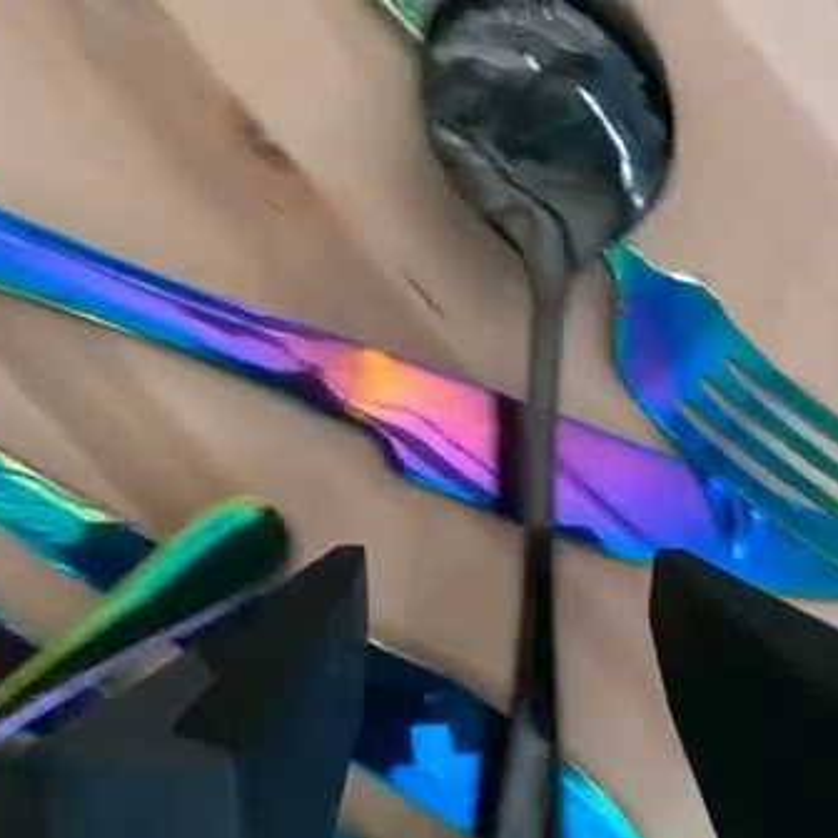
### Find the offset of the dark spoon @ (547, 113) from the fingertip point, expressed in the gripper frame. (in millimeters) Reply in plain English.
Go 8 millimeters to the right, 60 millimeters up and 54 millimeters forward.

